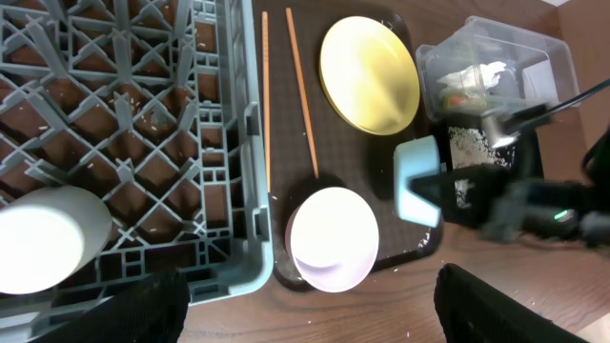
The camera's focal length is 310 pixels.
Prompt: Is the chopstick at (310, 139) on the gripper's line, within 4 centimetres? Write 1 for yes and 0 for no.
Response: 0

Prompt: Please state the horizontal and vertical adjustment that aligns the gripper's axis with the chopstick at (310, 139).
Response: right 0.4 centimetres; down 7.1 centimetres

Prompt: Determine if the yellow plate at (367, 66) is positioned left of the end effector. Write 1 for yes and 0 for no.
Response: 0

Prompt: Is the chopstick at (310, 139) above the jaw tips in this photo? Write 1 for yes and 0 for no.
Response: 1

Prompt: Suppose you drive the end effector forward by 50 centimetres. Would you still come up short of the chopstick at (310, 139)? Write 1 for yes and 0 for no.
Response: 0

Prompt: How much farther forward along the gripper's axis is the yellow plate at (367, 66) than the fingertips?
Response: ~43.1 centimetres

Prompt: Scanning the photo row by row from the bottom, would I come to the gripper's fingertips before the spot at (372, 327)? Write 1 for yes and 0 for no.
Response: 0

